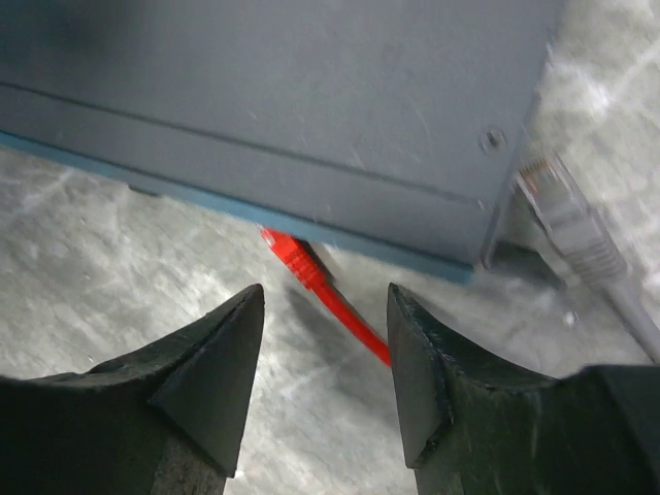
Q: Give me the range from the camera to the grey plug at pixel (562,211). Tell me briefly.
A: It's 12.8 centimetres away.
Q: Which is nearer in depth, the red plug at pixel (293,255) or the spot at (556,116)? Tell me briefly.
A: The spot at (556,116) is closer to the camera.
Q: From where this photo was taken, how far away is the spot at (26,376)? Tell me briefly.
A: Its depth is about 22.3 centimetres.
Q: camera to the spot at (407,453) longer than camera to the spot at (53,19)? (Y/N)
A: N
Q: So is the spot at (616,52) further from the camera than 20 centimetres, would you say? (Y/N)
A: N
